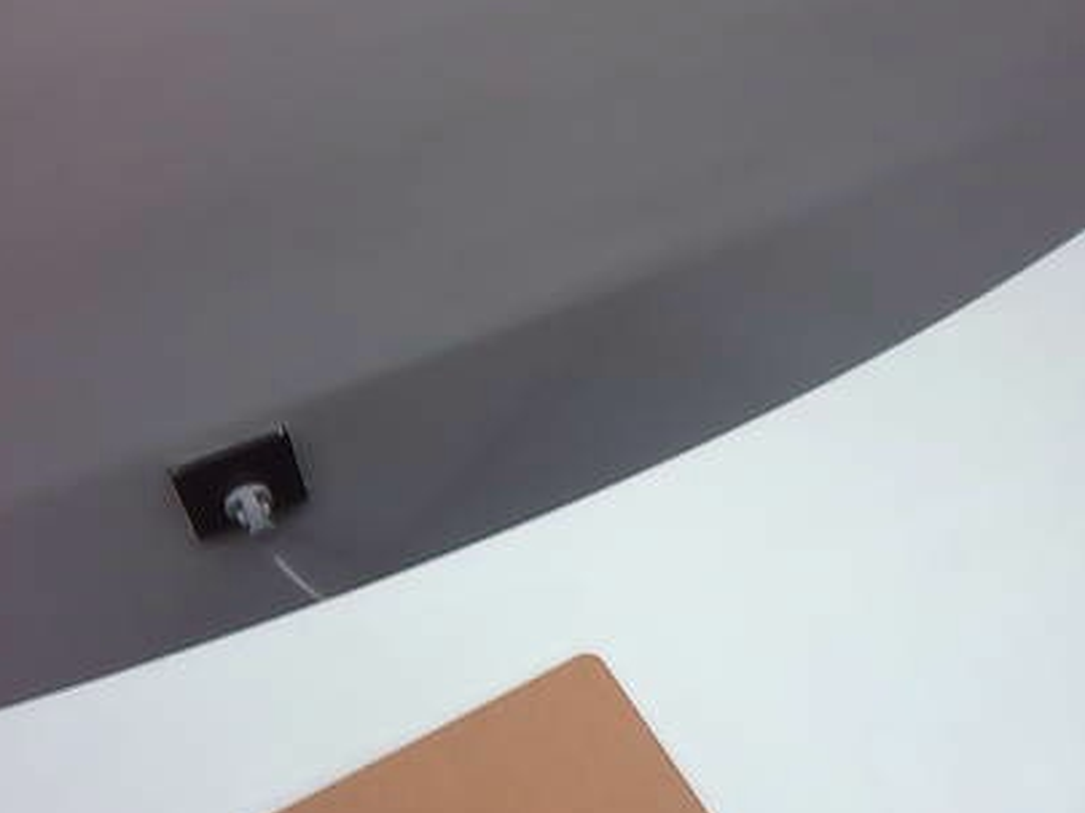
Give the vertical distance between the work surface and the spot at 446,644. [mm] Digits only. 0
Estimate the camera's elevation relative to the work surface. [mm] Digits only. 441
